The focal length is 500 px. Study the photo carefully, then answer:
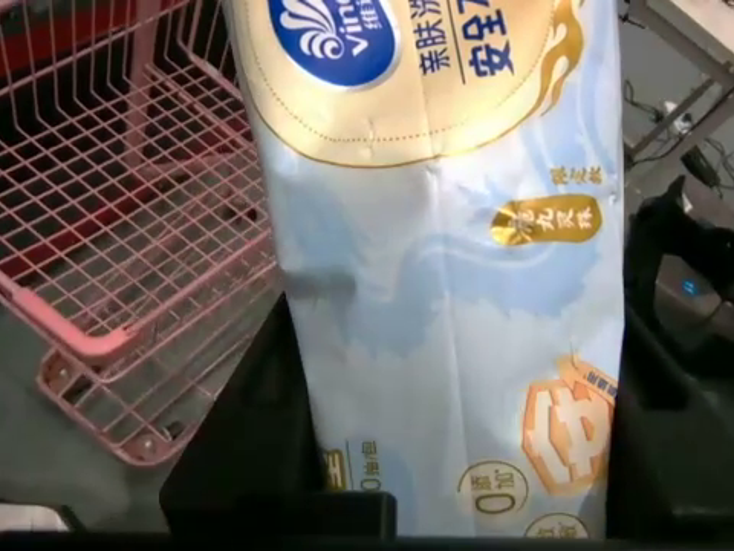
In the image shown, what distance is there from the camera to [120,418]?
0.94 m

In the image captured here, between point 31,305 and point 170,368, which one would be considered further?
point 170,368

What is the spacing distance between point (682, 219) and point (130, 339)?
63.78 inches

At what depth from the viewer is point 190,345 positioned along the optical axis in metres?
1.07

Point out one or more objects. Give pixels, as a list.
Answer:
- cart (81, 199)
- pack (433, 230)

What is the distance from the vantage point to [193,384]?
102.7 centimetres

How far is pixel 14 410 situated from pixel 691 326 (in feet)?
5.21

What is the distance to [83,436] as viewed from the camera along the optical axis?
958 mm

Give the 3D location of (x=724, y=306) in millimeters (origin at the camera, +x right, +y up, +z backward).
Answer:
(1011, -90, -1335)

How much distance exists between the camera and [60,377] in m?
0.92

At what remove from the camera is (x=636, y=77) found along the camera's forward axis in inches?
85.29

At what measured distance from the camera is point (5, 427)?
0.93 meters

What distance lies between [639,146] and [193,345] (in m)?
1.69

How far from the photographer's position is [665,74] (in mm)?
2240

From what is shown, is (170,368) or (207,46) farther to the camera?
(170,368)

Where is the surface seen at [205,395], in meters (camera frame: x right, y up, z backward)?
(-0.324, -0.244, -1.022)

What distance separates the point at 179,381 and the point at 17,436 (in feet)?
0.91
